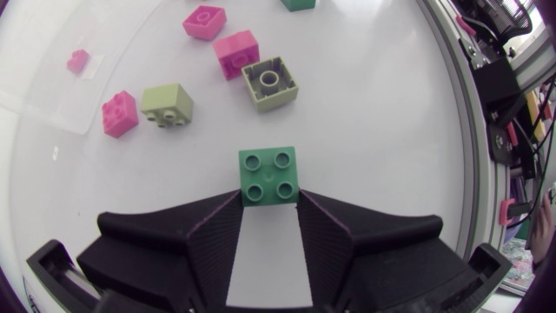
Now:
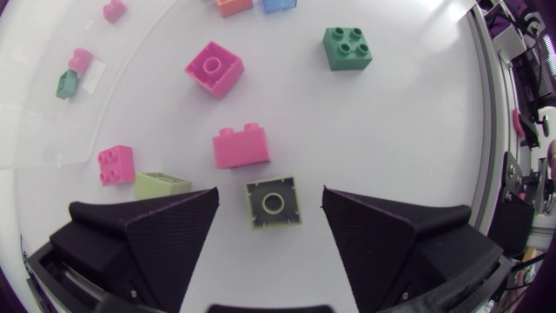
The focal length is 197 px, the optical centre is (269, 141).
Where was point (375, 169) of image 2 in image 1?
[347, 60]
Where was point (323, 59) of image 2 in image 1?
[282, 6]
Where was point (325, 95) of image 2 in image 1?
[289, 23]
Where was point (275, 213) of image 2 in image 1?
[274, 85]
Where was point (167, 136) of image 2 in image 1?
[168, 76]
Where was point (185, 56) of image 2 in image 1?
[178, 26]
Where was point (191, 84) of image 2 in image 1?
[186, 39]
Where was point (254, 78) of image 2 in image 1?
[234, 24]
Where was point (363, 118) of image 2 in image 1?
[323, 32]
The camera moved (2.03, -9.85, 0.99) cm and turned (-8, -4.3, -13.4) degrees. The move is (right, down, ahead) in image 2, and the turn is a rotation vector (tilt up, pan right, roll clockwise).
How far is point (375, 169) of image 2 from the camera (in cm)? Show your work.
In image 1: (347, 60)
Lens distortion: too large to triangulate
Depth by eye ~ 13.6 cm
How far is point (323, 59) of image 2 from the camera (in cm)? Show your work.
In image 1: (282, 6)
Lens distortion: too large to triangulate
Depth by eye ~ 14.8 cm
